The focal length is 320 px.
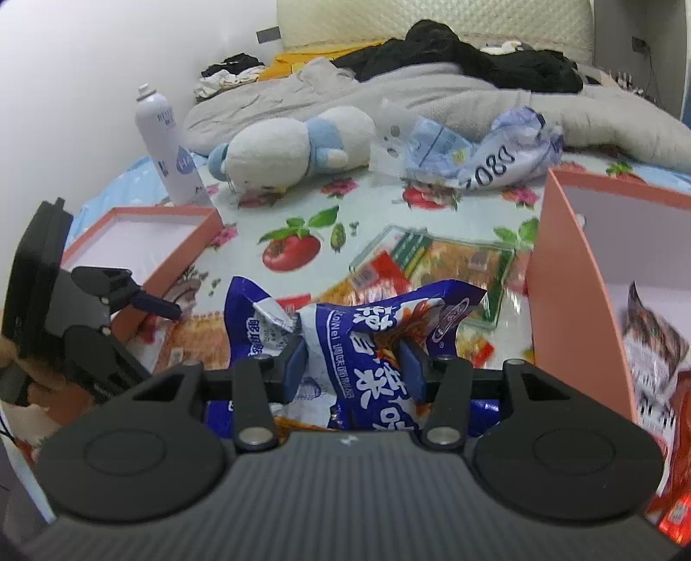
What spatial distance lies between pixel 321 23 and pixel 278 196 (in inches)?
62.57

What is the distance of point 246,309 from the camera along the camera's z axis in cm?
15.5

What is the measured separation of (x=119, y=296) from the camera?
23.8 centimetres

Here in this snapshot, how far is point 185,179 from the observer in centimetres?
42.3

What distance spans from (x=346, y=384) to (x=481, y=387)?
0.059 metres

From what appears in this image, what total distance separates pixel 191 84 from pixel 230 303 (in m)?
1.953

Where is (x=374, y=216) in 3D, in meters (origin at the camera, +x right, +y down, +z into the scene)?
(0.031, -0.062, 0.391)

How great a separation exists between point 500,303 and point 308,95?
747mm

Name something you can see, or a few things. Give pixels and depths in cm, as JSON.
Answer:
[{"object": "grey blanket", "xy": [432, 99], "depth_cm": 50.5}, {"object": "plush toy", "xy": [293, 151], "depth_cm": 40.9}, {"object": "blue packet", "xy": [367, 345], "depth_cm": 12.6}, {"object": "spray can", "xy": [166, 146], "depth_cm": 37.9}, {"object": "salmon boxes", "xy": [566, 276], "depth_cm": 16.6}]

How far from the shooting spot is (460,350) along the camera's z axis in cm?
23.6

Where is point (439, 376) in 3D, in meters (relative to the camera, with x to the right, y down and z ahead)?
(0.027, 0.033, 0.090)

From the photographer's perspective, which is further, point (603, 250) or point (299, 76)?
point (299, 76)

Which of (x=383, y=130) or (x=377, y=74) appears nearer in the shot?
(x=383, y=130)

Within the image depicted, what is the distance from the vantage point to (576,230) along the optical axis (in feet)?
0.500

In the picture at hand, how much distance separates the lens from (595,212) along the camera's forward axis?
0.703 feet

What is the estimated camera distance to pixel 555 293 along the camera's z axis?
186mm

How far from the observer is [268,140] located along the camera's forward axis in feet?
1.316

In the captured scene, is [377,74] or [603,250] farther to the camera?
[377,74]
